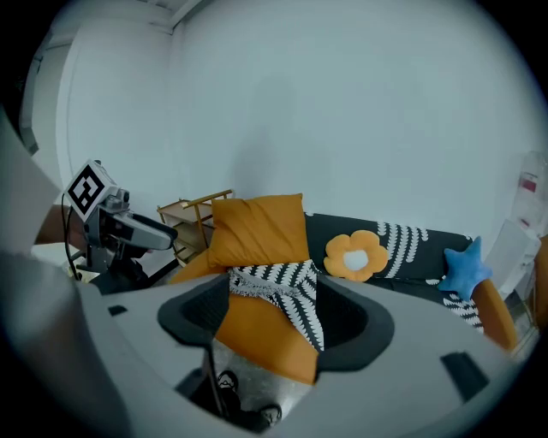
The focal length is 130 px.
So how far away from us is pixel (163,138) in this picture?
850mm.
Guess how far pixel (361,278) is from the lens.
557mm.
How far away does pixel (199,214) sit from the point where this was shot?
743mm.
